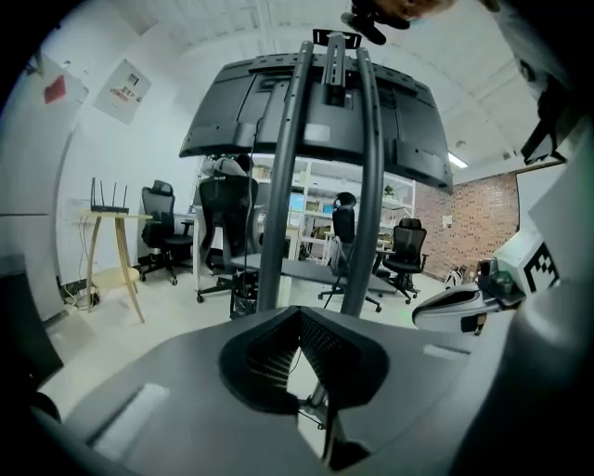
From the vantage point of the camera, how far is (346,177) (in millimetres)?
2398

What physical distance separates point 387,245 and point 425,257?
72.4 cm

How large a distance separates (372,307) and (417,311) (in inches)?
61.16

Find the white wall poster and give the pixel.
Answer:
(123,90)

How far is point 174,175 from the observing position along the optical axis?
61.51 inches

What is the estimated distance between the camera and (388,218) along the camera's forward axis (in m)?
2.236

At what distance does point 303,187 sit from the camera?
206.5cm

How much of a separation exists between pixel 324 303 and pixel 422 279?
9.619 ft

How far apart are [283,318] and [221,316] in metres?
1.148

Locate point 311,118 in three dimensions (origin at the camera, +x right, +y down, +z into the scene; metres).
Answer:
(0.048, -0.386, 0.367)

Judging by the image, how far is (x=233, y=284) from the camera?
117.3cm

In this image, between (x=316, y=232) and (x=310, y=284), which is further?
(x=316, y=232)

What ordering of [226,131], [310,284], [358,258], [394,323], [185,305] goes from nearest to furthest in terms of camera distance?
[358,258]
[226,131]
[185,305]
[394,323]
[310,284]

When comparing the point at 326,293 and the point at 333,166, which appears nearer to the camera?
the point at 326,293

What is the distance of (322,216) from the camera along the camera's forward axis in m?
2.131

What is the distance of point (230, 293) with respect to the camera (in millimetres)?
1303

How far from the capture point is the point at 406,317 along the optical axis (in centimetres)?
112.4

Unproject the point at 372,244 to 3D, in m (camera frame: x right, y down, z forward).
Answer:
(0.163, 0.011, 0.278)
